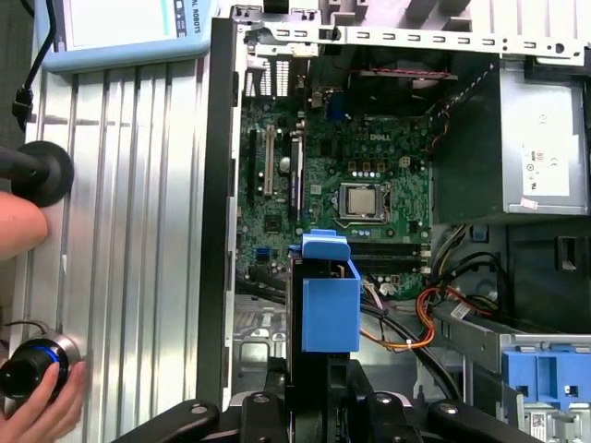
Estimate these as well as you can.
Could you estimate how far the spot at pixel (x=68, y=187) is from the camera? 454 mm
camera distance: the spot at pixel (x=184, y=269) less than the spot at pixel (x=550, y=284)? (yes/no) No
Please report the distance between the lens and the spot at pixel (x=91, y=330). 451 mm
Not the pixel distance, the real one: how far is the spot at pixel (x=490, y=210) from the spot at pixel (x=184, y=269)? 349 mm
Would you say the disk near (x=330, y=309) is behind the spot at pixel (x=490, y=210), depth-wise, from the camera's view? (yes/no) No
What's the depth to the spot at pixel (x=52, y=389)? 395 mm
